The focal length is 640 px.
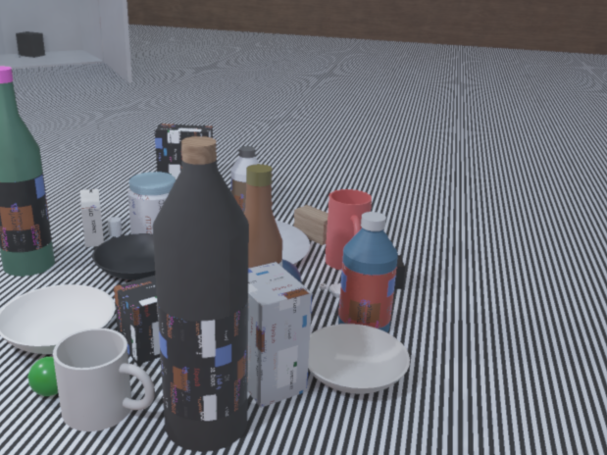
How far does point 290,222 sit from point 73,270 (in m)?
0.393

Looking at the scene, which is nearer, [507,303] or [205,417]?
[205,417]

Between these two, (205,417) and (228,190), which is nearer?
(228,190)

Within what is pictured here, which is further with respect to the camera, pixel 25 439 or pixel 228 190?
pixel 25 439

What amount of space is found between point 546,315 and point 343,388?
1.204ft

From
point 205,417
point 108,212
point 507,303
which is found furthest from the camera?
point 108,212

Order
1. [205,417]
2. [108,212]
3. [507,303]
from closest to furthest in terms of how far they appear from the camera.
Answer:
[205,417]
[507,303]
[108,212]

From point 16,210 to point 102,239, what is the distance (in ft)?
0.555

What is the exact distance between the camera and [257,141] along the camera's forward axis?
162.3cm

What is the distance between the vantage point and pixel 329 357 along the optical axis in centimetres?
79.4

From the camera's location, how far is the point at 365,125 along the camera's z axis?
71.11 inches

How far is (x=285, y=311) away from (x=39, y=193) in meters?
0.463

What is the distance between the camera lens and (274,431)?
2.223 feet

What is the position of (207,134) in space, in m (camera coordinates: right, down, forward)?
(-0.162, -0.157, 1.083)

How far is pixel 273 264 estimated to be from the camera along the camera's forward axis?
29.13 inches

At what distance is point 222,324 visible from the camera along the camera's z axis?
59.1 cm

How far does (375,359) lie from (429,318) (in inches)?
5.44

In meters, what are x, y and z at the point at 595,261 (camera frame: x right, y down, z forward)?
(0.483, 0.056, 1.082)

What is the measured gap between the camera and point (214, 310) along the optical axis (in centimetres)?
58.1

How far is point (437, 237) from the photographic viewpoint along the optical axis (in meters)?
1.140

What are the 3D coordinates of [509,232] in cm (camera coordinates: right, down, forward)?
(37.0, 1.0, 117.2)

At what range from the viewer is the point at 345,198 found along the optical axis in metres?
1.030

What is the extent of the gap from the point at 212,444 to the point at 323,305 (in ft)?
1.032
